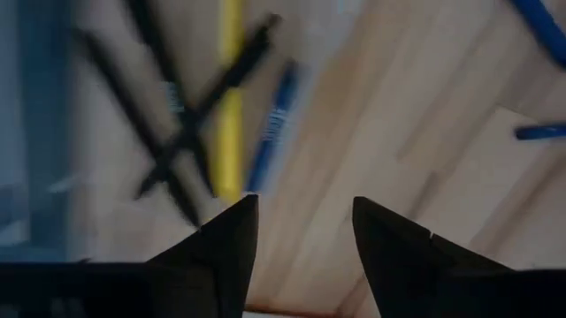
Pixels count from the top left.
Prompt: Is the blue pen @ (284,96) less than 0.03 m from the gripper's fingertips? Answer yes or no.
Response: No

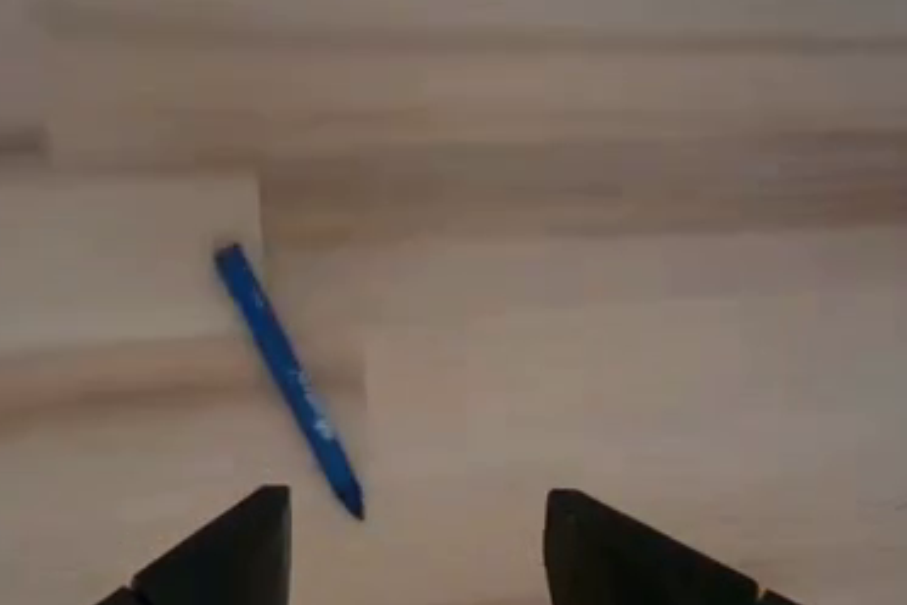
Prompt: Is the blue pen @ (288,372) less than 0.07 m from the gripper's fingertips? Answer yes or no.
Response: No

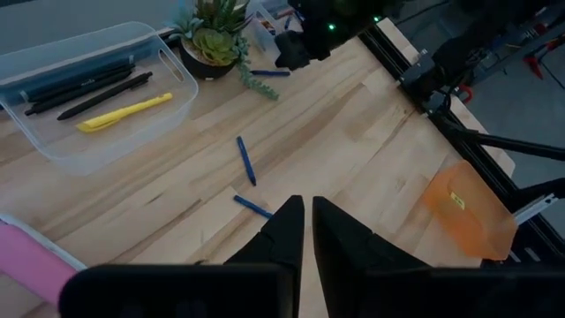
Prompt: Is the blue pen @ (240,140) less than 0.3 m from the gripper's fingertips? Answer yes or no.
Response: No

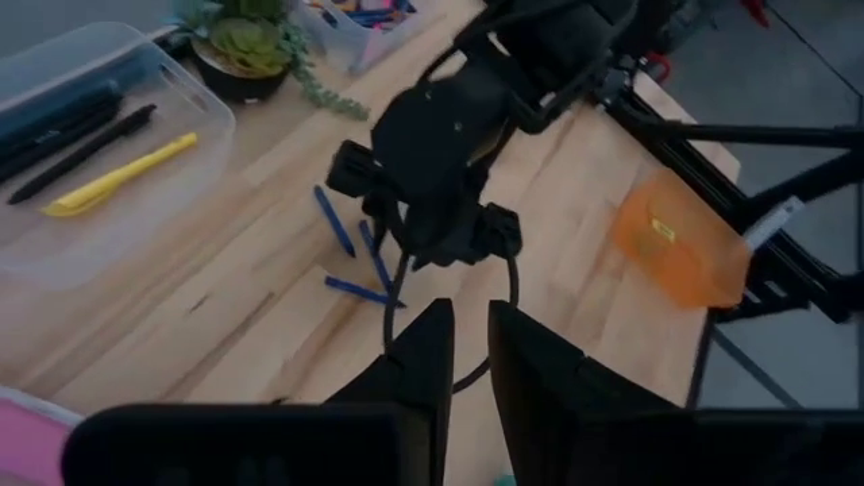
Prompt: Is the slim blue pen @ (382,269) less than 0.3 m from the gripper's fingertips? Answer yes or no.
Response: No

